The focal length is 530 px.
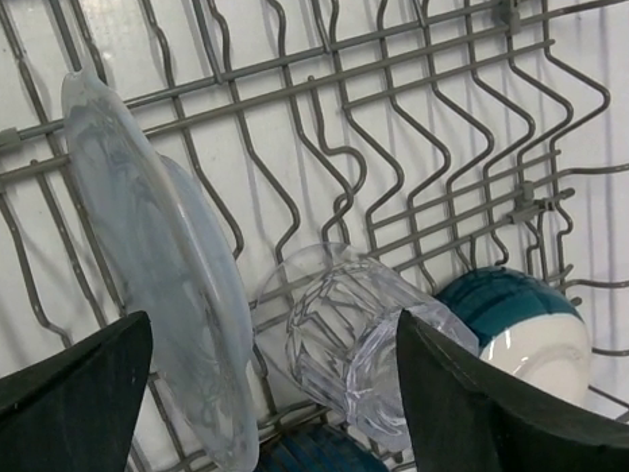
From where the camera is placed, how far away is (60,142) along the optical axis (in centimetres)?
23.0

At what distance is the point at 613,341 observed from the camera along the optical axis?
437 mm

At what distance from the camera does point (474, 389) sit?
0.299 feet

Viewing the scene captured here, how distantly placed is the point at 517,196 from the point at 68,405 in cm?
31.9

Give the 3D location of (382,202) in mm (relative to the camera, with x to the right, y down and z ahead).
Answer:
(39, -19, 309)

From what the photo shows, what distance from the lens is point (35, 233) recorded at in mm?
234

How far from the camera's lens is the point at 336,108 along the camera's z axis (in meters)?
0.287

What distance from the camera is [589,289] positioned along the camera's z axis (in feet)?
1.335

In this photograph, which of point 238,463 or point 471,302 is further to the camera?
point 471,302

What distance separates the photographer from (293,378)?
26.0 cm

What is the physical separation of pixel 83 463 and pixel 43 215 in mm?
164

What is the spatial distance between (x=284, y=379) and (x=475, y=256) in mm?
146

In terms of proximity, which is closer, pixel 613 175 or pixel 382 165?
pixel 382 165

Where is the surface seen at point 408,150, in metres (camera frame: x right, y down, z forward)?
(0.054, -0.049, 0.311)

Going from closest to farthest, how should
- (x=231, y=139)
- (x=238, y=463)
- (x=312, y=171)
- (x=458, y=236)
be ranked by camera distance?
(x=238, y=463)
(x=231, y=139)
(x=312, y=171)
(x=458, y=236)

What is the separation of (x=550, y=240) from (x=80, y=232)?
30.2 cm

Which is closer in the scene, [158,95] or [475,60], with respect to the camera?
[158,95]

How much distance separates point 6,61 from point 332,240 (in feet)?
0.589

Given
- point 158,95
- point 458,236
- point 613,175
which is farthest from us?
point 613,175

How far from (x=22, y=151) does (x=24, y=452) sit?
0.597 feet

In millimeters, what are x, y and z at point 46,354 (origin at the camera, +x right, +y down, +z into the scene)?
(-128, 56, 245)

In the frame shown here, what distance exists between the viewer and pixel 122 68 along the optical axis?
0.236 m

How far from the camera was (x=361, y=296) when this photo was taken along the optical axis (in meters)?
0.239
